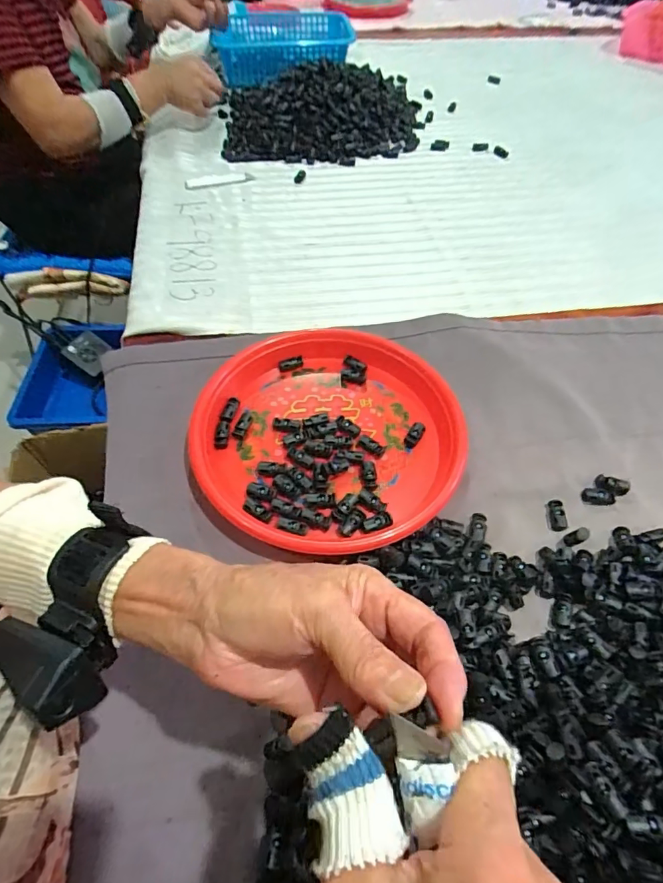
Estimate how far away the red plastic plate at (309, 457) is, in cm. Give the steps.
Edge pixels: (185, 442), (467, 442)
Real size ≈ 27.4 cm
Apparent size = 467 − 185 = 282 px
Focal length ≈ 470 px
Depth = focal length × real size / apparent size = 470 × 27.4 / 282 = 45.7 cm
